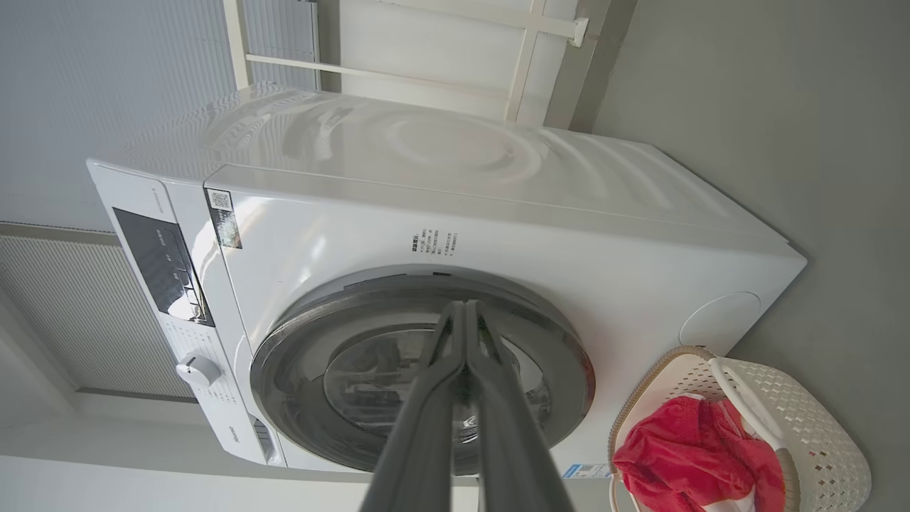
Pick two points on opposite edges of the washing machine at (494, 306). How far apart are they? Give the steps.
True span ~ 83.8 cm
Endpoints: (126, 253), (735, 342)
Span in the image = sqrt((735 - 126)**2 + (342 - 253)**2) = 615 px
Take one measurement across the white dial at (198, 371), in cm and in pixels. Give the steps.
True span ~ 5.6 cm
Endpoints: (184, 357), (211, 384)
Span in the image = sqrt((211 - 184)**2 + (384 - 357)**2) = 38 px
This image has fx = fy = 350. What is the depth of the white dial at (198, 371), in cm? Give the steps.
Distance from the camera = focal length * true span / span in the image = 350 * 5.6 / 38 = 51.6 cm
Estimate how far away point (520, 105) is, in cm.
127.7
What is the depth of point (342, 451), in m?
0.621
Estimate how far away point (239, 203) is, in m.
0.363
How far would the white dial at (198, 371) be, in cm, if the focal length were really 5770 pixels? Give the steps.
Distance from the camera = focal length * true span / span in the image = 5770 * 5.6 / 38 = 850.3 cm
